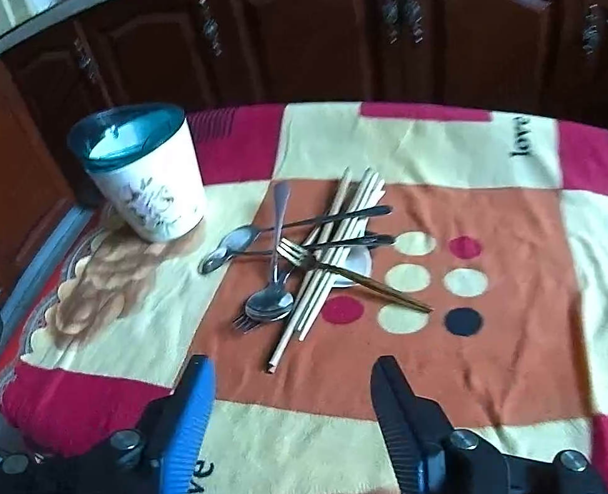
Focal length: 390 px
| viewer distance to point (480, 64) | 706mm |
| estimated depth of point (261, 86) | 875mm |
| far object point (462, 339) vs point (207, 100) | point (207, 100) |
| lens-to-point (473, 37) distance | 668mm |
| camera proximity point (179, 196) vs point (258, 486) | point (258, 486) |
